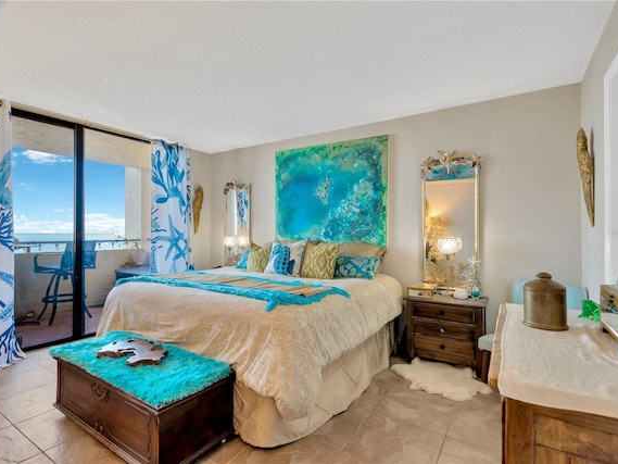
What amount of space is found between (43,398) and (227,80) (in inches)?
112

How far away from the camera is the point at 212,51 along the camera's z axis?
2.22 metres

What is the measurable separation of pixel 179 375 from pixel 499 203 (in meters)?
3.01

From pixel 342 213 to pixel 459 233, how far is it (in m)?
1.26

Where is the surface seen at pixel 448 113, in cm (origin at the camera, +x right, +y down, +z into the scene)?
(139, -119, 330)

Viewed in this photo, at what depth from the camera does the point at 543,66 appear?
249 cm

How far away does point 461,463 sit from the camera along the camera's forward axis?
1.77 metres

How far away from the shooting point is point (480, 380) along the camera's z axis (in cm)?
272

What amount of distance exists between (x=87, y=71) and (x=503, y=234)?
12.5 ft

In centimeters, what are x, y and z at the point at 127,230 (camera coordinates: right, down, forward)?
(-242, -1, 421)

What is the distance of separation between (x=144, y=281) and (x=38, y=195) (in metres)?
1.87

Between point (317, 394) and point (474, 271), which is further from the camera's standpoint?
point (474, 271)

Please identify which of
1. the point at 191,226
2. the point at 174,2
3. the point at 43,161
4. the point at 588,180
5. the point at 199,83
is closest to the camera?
the point at 174,2

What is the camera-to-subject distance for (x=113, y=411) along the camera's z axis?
180 centimetres

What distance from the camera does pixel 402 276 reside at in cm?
353

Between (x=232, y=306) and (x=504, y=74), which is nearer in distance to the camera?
(x=232, y=306)

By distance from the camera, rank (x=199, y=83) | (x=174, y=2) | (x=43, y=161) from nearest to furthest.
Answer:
(x=174, y=2) → (x=199, y=83) → (x=43, y=161)

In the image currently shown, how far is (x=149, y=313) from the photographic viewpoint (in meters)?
2.42

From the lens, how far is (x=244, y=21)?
191cm

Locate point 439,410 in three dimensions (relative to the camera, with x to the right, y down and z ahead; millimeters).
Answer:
(915, 1257, 2311)

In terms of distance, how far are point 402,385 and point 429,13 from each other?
2642 mm

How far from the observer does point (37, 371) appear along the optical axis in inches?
112
